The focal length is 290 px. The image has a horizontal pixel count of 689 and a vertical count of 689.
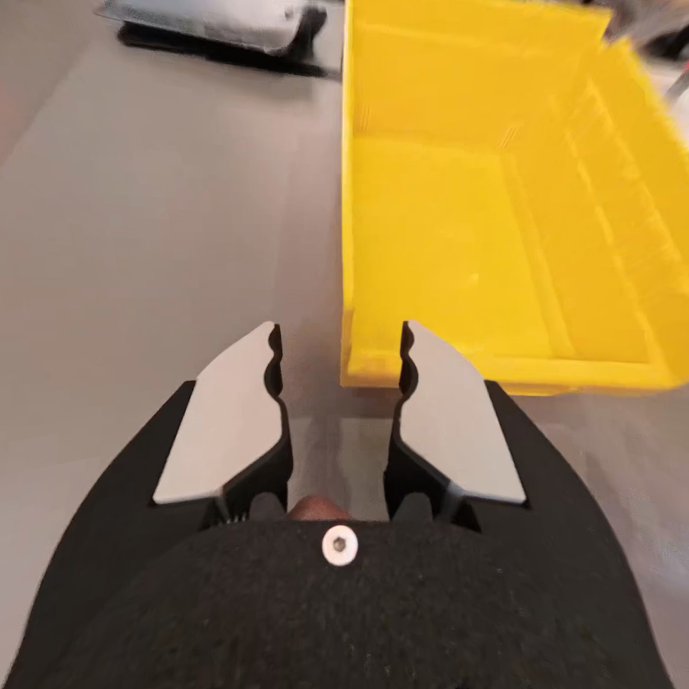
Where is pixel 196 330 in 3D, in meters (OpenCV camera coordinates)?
(-0.108, -0.010, 0.210)

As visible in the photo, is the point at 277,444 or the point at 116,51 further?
the point at 116,51

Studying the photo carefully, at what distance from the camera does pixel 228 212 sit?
0.25 m

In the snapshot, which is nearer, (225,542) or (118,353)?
(225,542)

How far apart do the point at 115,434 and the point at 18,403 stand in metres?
0.06

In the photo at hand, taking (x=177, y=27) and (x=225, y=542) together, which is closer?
(x=225, y=542)

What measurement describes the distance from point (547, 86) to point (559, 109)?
0.03m

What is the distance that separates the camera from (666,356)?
0.581 ft

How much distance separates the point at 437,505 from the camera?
0.07m

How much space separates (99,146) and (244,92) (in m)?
0.16

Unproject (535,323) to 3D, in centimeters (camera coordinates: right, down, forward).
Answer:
(16.0, -1.8, 24.3)

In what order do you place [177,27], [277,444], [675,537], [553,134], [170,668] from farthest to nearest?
1. [177,27]
2. [553,134]
3. [675,537]
4. [277,444]
5. [170,668]

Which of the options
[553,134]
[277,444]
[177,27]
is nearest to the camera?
[277,444]

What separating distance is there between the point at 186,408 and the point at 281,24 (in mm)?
424

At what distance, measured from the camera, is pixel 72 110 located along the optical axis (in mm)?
278

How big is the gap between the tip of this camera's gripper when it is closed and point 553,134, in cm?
29.7

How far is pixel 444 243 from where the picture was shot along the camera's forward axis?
0.26 m

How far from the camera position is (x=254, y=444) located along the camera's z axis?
7.1 cm

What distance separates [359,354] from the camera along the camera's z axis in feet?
0.53

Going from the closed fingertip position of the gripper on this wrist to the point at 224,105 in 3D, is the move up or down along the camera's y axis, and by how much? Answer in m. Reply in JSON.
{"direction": "up", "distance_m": 0.241}

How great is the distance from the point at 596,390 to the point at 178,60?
1.660 feet

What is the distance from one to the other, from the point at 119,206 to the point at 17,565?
0.25 meters

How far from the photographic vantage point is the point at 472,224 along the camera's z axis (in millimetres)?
275

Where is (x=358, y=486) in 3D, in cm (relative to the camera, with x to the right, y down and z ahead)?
(0.9, 9.0, 18.4)

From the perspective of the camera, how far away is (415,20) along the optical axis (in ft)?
0.76

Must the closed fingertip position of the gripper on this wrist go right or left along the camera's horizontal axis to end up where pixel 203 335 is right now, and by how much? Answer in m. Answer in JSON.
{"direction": "left", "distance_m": 0.101}

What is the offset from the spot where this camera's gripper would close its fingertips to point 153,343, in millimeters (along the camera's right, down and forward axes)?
(-133, 9, 60)
